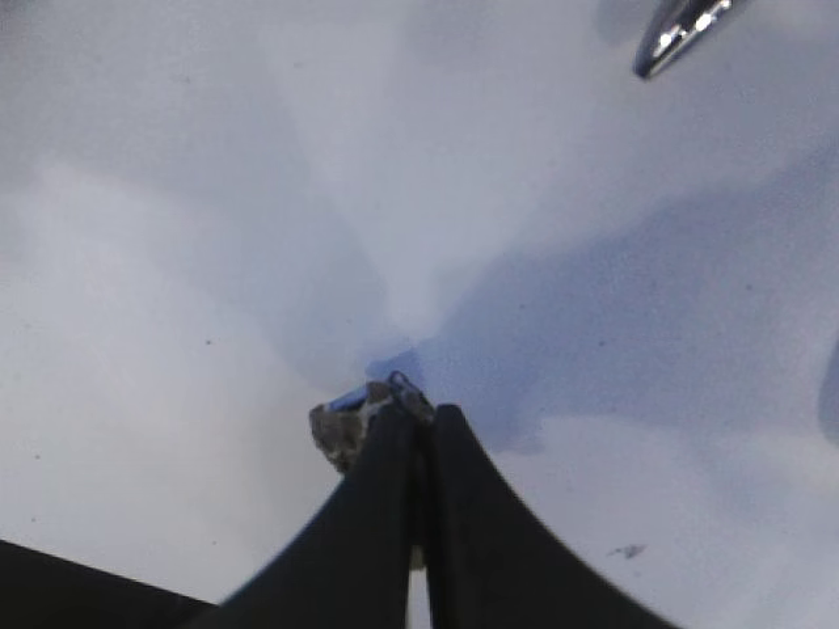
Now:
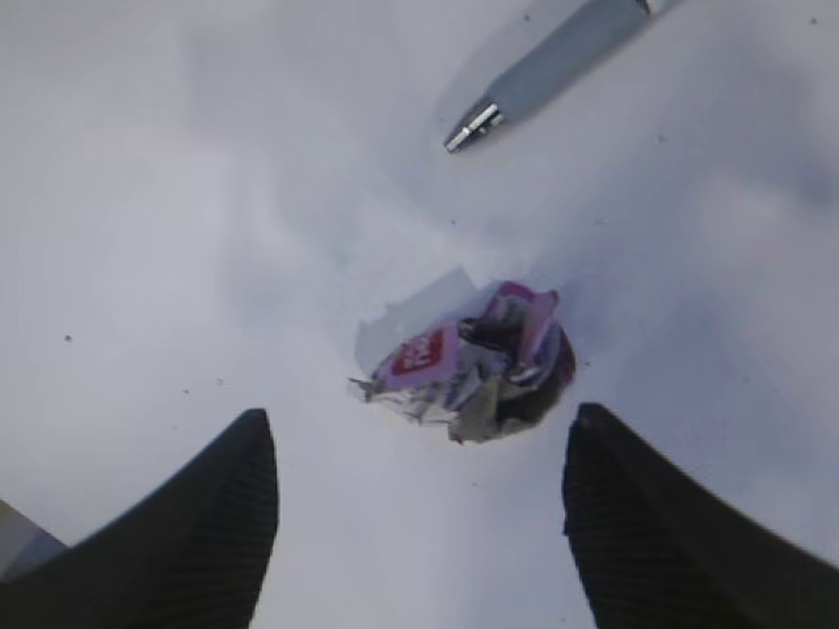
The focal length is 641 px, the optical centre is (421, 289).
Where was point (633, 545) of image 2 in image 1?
on the gripper
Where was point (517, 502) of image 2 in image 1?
[79, 193]
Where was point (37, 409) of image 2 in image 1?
out of view
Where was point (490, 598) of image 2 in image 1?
[115, 344]
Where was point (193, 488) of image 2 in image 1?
on the gripper
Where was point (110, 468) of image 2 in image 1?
out of view
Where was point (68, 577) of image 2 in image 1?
on the gripper
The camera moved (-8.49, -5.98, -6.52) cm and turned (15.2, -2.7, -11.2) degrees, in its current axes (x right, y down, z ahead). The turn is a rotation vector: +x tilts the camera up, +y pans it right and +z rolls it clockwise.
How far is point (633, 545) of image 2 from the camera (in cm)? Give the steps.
Same point in image 1: it moves with the camera, so can't triangulate
Depth by eye: about 8.7 cm
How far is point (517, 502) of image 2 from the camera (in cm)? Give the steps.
Same point in image 1: (79, 193)
Lens distortion: small
Without the rotation = (79, 193) rotated by (-15.2, 2.7, 11.2) degrees = (130, 304)
Disparity in x = 130 - 517 = -387 px
Pixels from centre = 130 - 421 = -291 px
Depth = (focal length * move right - pixels from centre * move ahead) / disparity = (641 * (-8.49) - (-291) * (-6.52)) / (-387) = (-5442.09 - 1897.32) / (-387) = -7339.41 / (-387) = 19.0 cm
